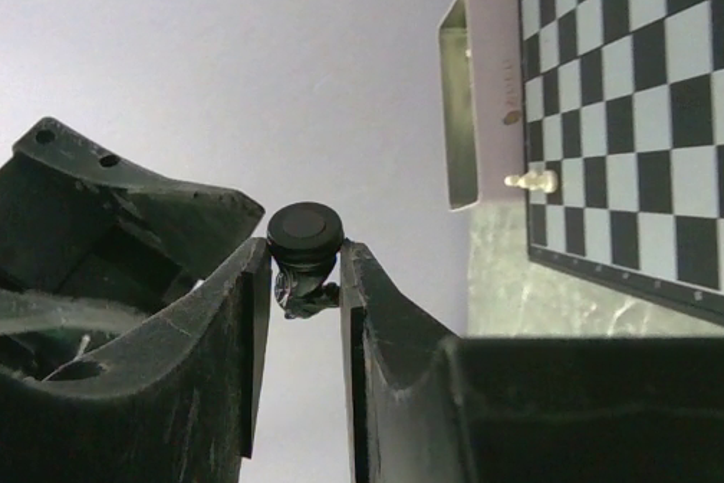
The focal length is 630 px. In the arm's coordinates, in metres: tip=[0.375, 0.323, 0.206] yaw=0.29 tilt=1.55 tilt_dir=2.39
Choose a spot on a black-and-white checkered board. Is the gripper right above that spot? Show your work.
Black-and-white checkered board: pixel (668, 51)
Where the gripper would land: right of the picture
Error right in the picture: about -0.130 m
Error up in the picture: about 0.102 m
Picture right, in the arm's axes = (cos(yaw), sin(yaw)) = (cos(0.29), sin(0.29)) = (0.958, 0.286)
Picture up, in the arm's axes = (-sin(yaw), cos(yaw)) = (-0.286, 0.958)
Move = error right * picture right + error up * picture up = -0.130 * (0.958, 0.286) + 0.102 * (-0.286, 0.958) = (-0.154, 0.061) m
Goal = tip + move = (0.375, 0.323) + (-0.154, 0.061) = (0.221, 0.384) m
Distance to move = sqrt((-0.154)^2 + 0.061^2) = 0.166 m
Lined up (within 0.02 m)? 0.166 >= 0.02, so no
